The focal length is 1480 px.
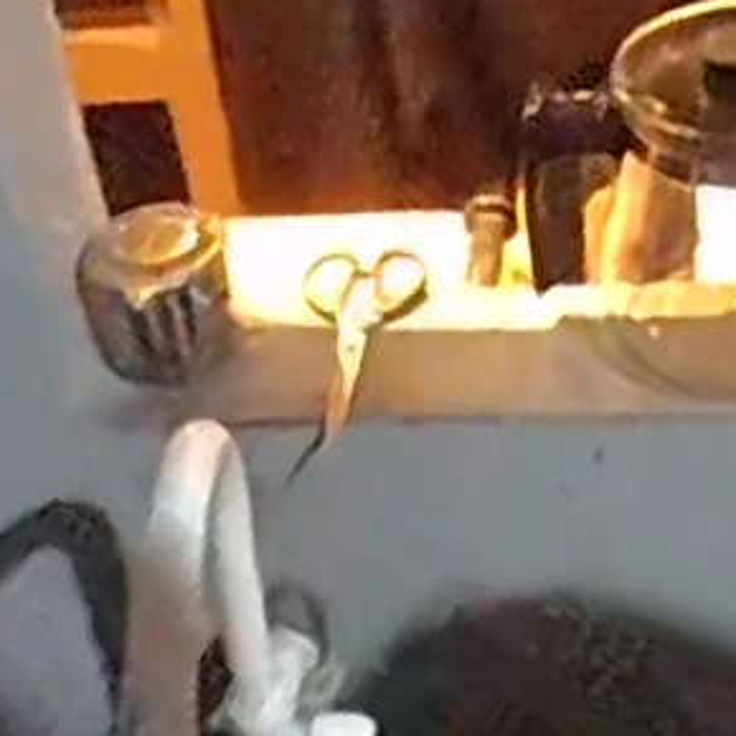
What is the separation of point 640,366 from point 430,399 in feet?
0.338

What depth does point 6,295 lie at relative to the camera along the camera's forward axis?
68.2 centimetres

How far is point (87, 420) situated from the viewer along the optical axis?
2.355 ft

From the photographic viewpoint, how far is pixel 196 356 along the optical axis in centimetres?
74.0

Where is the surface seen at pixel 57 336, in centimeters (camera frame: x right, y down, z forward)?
(-14.5, -1.5, 70.1)

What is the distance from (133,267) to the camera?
2.344 feet

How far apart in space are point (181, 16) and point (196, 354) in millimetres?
1325

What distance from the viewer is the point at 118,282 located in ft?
2.331

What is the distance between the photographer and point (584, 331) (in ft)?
2.397

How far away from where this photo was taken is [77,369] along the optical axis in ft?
2.325

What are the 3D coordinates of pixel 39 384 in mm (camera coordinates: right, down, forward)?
(-153, 7, 704)

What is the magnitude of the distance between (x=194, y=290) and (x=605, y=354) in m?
0.205

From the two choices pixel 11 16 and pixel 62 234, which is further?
pixel 62 234

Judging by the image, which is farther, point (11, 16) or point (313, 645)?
point (313, 645)

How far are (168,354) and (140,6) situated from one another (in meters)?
1.417

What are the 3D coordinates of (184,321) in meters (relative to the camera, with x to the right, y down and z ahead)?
(-0.090, -0.023, 0.735)

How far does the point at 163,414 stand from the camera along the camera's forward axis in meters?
0.730

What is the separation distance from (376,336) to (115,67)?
143.4 centimetres

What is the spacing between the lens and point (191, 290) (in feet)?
2.412

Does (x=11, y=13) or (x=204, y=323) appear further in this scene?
(x=204, y=323)

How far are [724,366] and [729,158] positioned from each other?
0.430 ft
